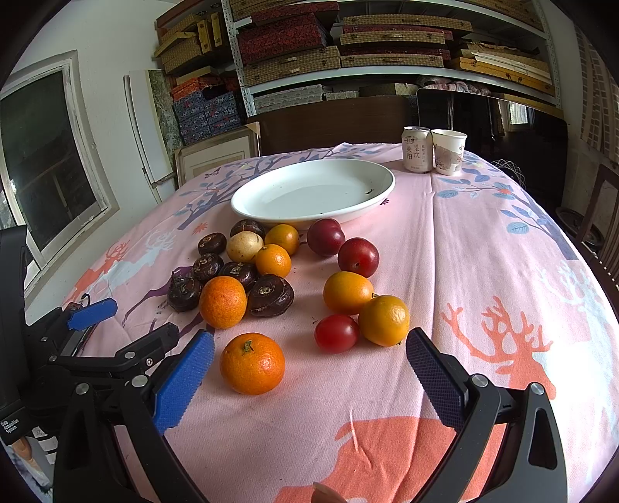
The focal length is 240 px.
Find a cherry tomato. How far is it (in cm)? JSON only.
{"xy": [336, 332], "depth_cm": 15.7}
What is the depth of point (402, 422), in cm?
11.3
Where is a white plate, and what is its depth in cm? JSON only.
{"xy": [297, 194], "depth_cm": 39.6}
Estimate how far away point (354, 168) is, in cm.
41.4
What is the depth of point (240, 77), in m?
0.994
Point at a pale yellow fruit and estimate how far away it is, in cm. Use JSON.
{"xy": [243, 245], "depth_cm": 24.6}
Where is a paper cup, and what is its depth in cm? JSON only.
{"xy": [450, 142], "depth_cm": 33.7}
